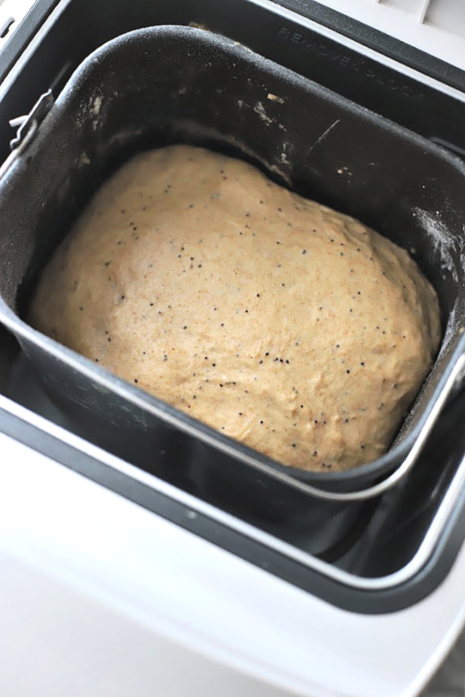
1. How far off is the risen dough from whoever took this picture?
47.3 cm
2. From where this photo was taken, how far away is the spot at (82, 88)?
44.5 cm
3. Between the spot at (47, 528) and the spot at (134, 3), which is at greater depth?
The spot at (134, 3)
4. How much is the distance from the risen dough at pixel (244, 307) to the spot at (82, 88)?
11.4 cm
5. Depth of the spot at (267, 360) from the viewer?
46.4 cm
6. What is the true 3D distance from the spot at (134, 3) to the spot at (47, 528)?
23.2 cm
